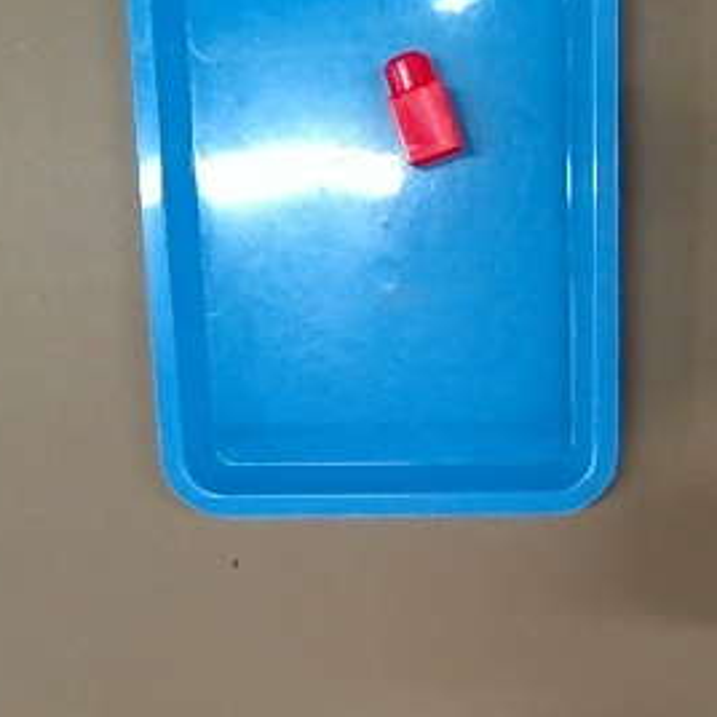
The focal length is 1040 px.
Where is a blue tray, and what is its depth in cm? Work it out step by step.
Position in the image: (386, 335)
Endpoints: (142, 209), (615, 205)
Size in pixels = √((615 − 142)² + (209 − 205)²) = 473 px
True size ≈ 26.2 cm
Depth = focal length × true size / size in pixels = 1040 × 26.2 / 473 = 57.6 cm
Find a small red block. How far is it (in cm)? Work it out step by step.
Position in the image: (424, 113)
Endpoints: (403, 55), (438, 159)
Size in pixels = √((438 − 403)² + (159 − 55)²) = 110 px
True size ≈ 5.8 cm
Depth = focal length × true size / size in pixels = 1040 × 5.8 / 110 = 54.8 cm
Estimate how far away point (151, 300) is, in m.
0.59
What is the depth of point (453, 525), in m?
0.63
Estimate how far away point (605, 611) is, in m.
0.63
